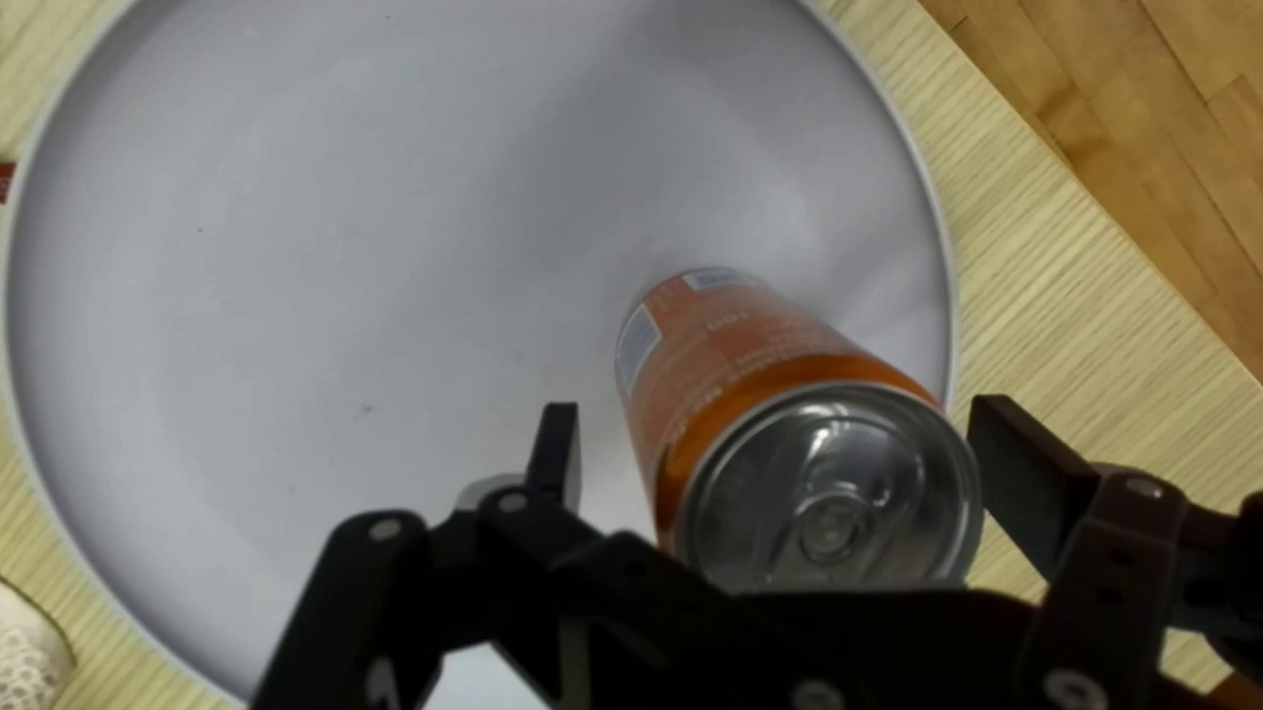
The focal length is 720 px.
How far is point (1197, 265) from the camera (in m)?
1.02
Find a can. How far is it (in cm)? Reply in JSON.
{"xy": [804, 457], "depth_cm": 12.0}
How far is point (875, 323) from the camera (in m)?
0.22
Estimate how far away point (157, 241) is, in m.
0.20
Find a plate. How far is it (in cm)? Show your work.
Position in the image: (366, 195)
Edge pixels: (13, 421), (868, 73)
Span in pixels = √((868 - 13)² + (421 - 73)²) = 923 px
Actual span ≈ 25.0 cm
Depth = focal length × actual span / span in pixels = 720 × 25.0 / 923 = 19.5 cm
